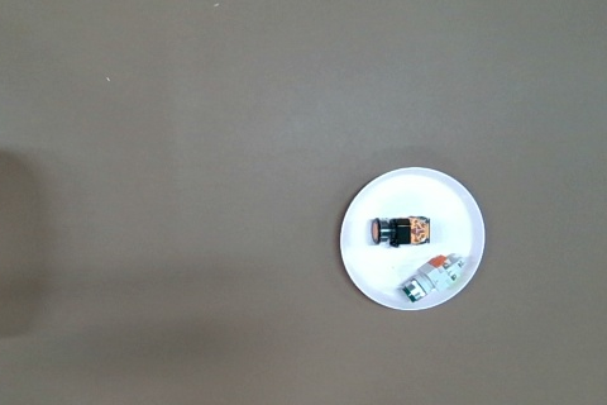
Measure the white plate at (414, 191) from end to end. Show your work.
Real size ≈ 18.3 cm
Edge pixels: (340, 238), (483, 238)
Apparent size = 483 - 340 = 143 px
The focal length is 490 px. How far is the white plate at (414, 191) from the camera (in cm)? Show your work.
Distance = focal length · real size / apparent size = 490 · 18.3 / 143 = 62.7 cm
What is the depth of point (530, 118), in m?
0.62
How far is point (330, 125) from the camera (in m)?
0.63
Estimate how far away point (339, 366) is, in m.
0.67
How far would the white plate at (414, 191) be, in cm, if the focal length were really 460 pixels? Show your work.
Distance = focal length · real size / apparent size = 460 · 18.3 / 143 = 58.9 cm
